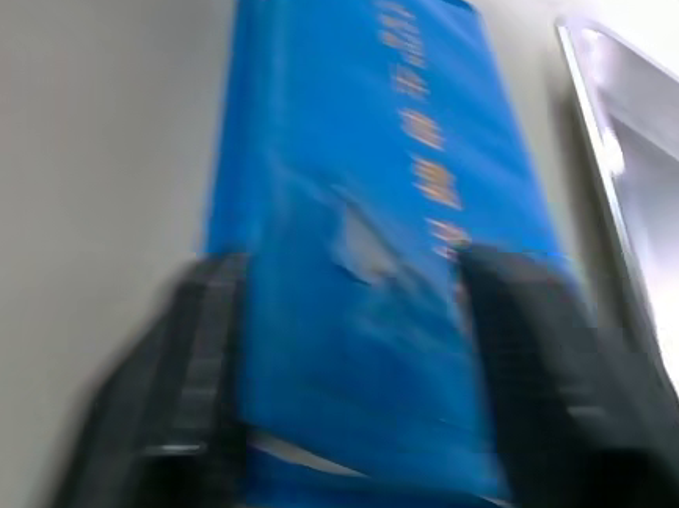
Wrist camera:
**What is the distance between the camera and pixel [317, 220]? Tell me briefly.**
About 4.5 inches from the camera.

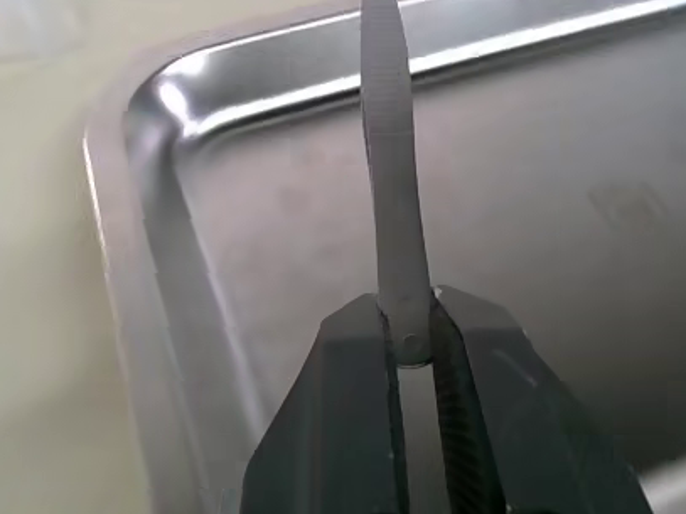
**What is the distance between the camera and pixel [243, 73]? Tell me briefly.**
About 9.2 inches from the camera.

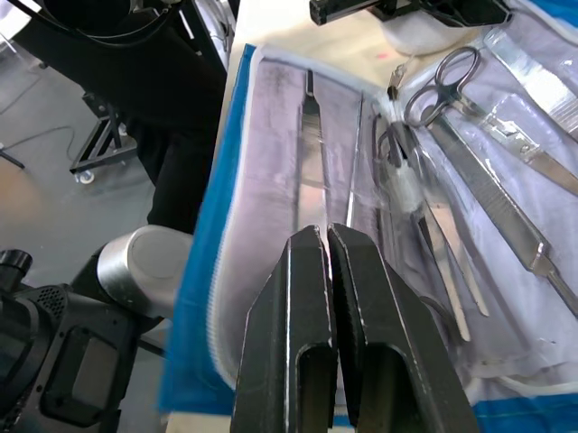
**What is the distance between the camera and pixel [273, 53]? Tell me briefly.**
About 6.3 inches from the camera.

